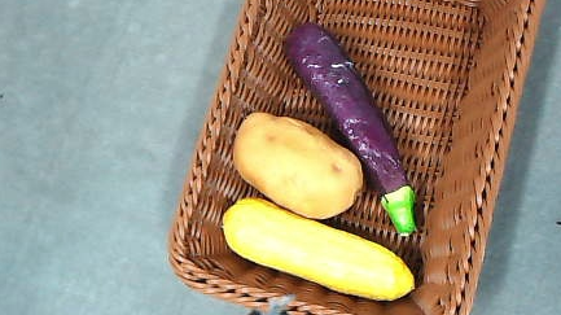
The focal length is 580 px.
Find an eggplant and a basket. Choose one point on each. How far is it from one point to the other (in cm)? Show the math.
Eggplant: at (346, 109), depth: about 39.1 cm
Basket: at (417, 56), depth: about 43.8 cm
Offset in the image plane: about 7.6 cm
Depth offset = 43.8 - 39.1 = 4.7 cm
Total distance = sqrt(offset in the image plane^2 + depth offset^2) = sqrt(7.6^2 + 4.7^2) = 8.9 cm
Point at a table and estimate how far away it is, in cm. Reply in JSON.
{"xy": [21, 95], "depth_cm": 50.6}
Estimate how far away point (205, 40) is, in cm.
48.3
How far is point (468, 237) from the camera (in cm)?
34.4
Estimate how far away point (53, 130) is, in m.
0.491
